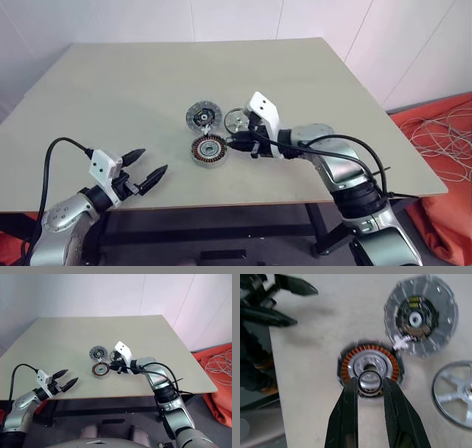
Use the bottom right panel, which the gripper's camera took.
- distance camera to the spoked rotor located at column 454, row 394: 16.4 cm
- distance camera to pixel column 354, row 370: 18.3 cm
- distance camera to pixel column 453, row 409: 16.2 cm
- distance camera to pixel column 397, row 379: 17.4 cm
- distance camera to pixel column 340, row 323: 25.3 cm
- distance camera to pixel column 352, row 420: 6.4 cm
